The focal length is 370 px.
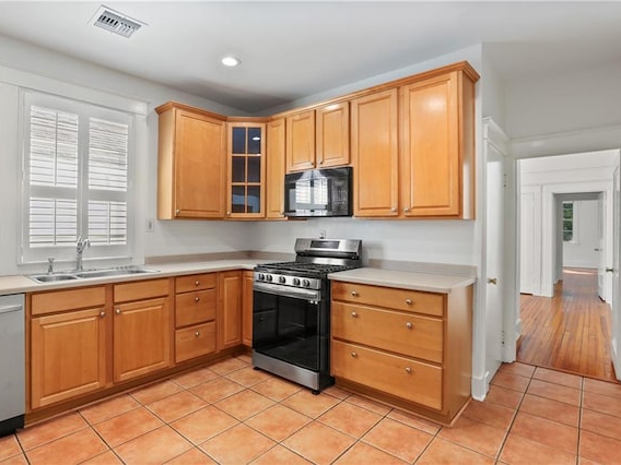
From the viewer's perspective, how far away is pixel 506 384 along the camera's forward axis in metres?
3.14

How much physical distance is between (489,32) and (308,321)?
257 cm

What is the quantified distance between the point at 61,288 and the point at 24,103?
154 centimetres

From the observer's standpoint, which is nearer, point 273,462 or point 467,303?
point 273,462

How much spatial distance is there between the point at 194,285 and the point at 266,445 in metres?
1.57

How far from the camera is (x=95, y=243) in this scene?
10.7 ft

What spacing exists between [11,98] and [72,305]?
166 centimetres

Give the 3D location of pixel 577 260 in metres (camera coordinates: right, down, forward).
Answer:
(8.58, 0.90, 11.99)

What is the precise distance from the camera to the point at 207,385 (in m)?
3.02

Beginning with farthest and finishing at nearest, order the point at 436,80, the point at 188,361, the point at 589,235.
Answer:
the point at 589,235, the point at 188,361, the point at 436,80

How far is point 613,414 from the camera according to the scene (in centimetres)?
264

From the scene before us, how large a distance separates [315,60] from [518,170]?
7.40 ft

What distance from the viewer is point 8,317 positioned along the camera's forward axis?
87.3 inches

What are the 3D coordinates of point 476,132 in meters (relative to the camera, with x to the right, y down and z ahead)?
(1.28, -0.78, 2.88)

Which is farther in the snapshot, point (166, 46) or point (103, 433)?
point (166, 46)

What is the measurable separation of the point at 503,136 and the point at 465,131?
85 centimetres

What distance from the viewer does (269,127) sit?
3.96 m

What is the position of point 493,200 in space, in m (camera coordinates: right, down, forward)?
(1.60, -0.28, 3.24)

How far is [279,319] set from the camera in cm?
325

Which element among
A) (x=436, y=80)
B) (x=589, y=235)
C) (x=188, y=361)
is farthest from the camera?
(x=589, y=235)

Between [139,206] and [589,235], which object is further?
[589,235]

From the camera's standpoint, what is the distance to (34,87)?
2855 mm

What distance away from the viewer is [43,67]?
2.91 meters
